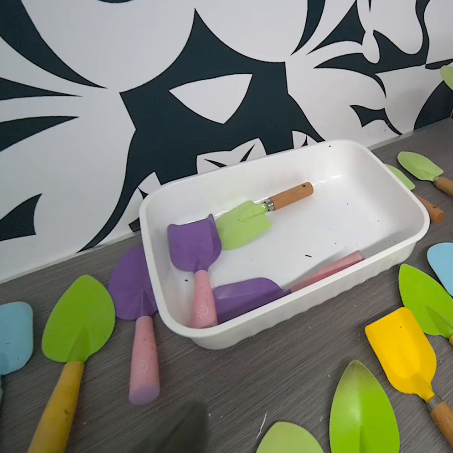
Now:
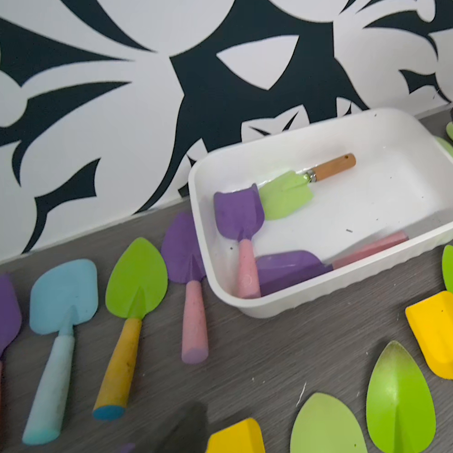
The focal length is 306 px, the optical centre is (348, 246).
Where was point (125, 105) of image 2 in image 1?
[70, 139]
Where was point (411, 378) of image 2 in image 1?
[374, 397]
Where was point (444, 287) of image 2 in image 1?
[401, 304]
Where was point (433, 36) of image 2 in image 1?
[379, 76]
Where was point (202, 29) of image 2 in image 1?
[153, 67]
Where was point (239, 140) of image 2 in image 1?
[194, 172]
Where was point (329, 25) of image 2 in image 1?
[281, 65]
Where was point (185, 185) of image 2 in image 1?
[136, 219]
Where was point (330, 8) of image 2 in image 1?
[281, 50]
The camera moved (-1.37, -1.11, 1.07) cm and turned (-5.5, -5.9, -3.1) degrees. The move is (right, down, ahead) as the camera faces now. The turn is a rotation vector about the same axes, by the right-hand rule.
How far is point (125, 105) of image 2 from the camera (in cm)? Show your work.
In image 1: (70, 139)
Lens distortion: small, but non-square pixels can throw off triangulation
Estimated depth ≈ 39.4 cm
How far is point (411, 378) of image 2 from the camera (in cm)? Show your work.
In image 1: (374, 397)
Lens distortion: small, but non-square pixels can throw off triangulation
Estimated depth ≈ 33.3 cm
